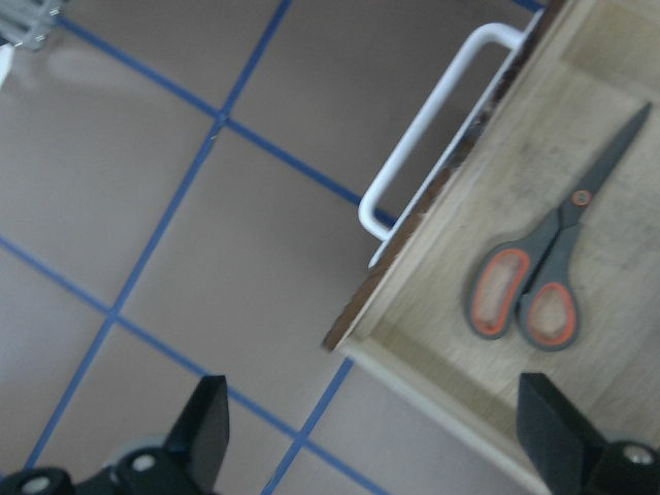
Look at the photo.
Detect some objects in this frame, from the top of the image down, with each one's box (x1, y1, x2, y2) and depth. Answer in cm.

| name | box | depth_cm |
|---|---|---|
| wooden drawer | [325, 0, 660, 493] | 33.5 |
| gray and orange scissors | [466, 104, 651, 351] | 34.5 |

